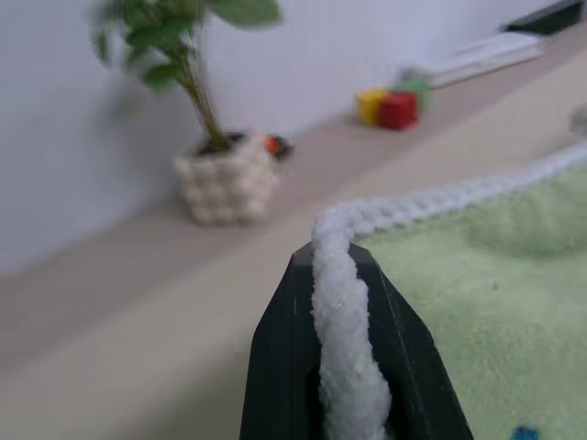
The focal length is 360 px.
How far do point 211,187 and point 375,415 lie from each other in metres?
0.360

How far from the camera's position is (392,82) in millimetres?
642

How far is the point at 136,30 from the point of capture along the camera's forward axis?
283mm

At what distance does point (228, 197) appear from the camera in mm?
393

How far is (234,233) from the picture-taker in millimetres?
385

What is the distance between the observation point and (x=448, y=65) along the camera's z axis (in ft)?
1.894

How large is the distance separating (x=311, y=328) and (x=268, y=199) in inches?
14.31

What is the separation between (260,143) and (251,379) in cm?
38.1

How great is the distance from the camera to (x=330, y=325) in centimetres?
6.1

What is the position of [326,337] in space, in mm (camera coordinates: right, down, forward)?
(5, 19, 60)

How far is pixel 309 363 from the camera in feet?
0.192

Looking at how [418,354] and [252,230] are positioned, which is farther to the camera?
[252,230]

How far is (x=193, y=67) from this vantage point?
1.155 feet

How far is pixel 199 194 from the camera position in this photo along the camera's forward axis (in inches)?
15.87

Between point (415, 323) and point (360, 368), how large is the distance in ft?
0.050

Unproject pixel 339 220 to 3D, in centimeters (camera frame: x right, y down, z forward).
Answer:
(1.1, -0.1, 8.9)

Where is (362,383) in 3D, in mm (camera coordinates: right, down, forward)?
(10, 25, 55)
